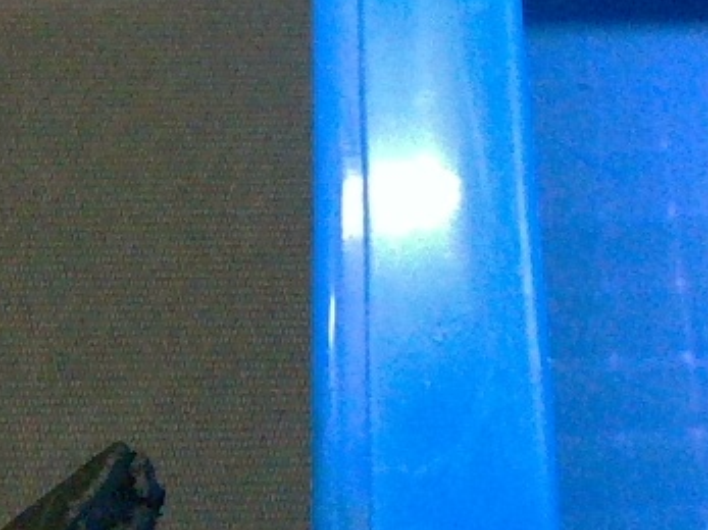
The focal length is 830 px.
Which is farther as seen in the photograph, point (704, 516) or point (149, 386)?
point (149, 386)

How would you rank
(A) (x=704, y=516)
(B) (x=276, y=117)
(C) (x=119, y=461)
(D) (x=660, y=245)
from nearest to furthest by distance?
(C) (x=119, y=461)
(A) (x=704, y=516)
(D) (x=660, y=245)
(B) (x=276, y=117)

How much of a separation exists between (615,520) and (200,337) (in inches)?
4.96

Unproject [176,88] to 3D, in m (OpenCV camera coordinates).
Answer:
(-0.056, -0.056, 0.270)

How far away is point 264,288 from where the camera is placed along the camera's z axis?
0.24 metres

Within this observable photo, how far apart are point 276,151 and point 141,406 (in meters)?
0.09

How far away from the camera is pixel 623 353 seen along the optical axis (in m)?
0.23

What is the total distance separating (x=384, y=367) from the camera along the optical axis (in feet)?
0.24

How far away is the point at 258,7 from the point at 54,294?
113 millimetres

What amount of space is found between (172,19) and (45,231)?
0.265 feet

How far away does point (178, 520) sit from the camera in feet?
0.74

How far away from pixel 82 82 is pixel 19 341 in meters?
0.09

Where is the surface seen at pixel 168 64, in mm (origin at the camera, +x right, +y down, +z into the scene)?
(-59, -64, 273)

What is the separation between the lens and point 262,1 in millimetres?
279

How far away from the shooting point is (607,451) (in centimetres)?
21.8

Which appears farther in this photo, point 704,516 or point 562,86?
point 562,86

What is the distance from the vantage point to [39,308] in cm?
24.8

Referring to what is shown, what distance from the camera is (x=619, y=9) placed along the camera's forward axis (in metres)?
0.26

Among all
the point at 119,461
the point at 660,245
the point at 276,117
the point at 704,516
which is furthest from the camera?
the point at 276,117

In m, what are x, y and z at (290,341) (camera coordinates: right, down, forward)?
(-0.018, 0.022, 0.240)

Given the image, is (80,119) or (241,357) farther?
(80,119)

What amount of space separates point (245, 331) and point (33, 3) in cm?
13.5

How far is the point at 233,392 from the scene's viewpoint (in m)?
0.24
